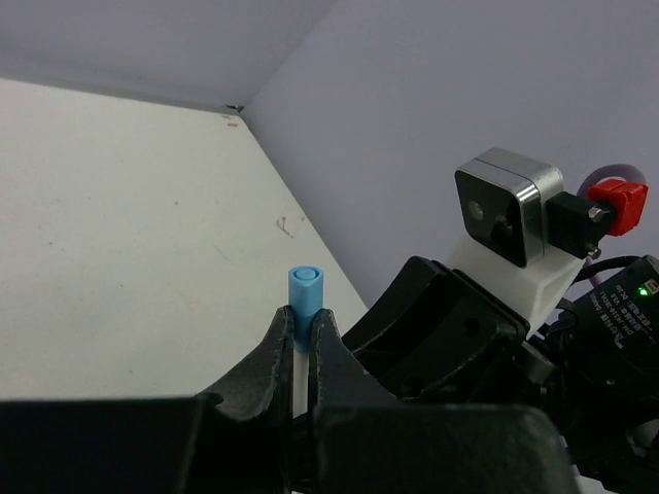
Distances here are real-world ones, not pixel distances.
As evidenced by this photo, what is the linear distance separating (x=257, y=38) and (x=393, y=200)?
1.244 feet

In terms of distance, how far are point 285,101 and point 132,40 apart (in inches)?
12.94

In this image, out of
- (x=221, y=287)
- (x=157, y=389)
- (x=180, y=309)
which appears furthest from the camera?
(x=221, y=287)

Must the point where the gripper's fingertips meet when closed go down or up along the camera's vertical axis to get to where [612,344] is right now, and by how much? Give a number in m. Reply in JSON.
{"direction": "down", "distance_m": 0.021}

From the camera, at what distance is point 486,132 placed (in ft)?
2.214

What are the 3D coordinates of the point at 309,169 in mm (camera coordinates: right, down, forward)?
(-55, -167, 831)

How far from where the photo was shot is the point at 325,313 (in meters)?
0.137

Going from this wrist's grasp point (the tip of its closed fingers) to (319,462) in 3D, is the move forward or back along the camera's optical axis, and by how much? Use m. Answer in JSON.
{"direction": "back", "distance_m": 0.117}

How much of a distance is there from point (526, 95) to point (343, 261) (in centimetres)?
44.3

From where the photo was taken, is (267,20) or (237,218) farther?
(267,20)

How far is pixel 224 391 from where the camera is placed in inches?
3.06

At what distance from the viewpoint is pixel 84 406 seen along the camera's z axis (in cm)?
3.3

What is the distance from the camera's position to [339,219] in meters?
0.821

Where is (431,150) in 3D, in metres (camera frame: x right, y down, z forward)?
(0.172, -0.178, 0.719)

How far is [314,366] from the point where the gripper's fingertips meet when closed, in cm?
5.6

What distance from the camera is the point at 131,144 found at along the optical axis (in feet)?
1.778

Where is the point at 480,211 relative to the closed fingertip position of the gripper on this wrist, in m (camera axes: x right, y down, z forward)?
(0.073, -0.042, 0.031)

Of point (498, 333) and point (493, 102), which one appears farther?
point (493, 102)

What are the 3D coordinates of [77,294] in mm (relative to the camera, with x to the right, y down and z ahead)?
(-246, 43, 378)

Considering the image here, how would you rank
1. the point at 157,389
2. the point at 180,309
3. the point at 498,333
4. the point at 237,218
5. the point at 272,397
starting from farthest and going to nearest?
the point at 237,218 → the point at 180,309 → the point at 157,389 → the point at 498,333 → the point at 272,397

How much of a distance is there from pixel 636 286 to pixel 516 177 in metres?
0.089

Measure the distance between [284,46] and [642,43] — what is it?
0.581m

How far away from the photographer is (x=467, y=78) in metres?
0.673

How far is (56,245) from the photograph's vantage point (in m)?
0.389

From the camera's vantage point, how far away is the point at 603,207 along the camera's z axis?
0.157 m

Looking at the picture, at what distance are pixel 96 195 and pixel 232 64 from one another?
393 mm
